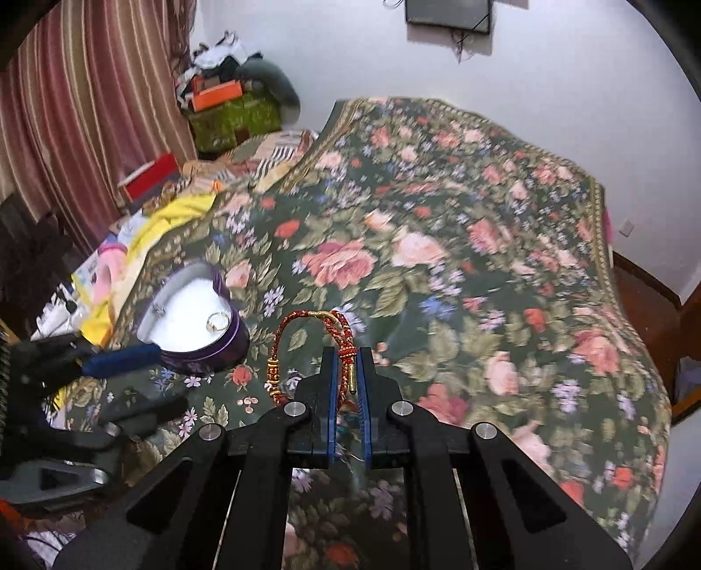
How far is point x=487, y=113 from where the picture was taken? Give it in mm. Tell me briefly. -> The camera is separated from point x=487, y=113 by 991 mm.
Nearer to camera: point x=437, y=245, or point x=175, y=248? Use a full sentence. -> Of point x=437, y=245 and point x=175, y=248, the shallower in depth is point x=437, y=245.
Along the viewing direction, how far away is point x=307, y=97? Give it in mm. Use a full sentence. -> The distance from the camera to point x=307, y=97 comes out to 1362 mm.
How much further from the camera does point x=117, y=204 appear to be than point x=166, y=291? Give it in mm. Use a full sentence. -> Along the optical axis, point x=117, y=204 is offset behind point x=166, y=291 by 963 mm.
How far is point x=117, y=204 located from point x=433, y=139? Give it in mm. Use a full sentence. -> The actual distance between point x=117, y=204 and point x=433, y=139 is close to 1740 mm.
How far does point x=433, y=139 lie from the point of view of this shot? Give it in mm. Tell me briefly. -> The distance between the lens and point x=433, y=139 is 554 mm.
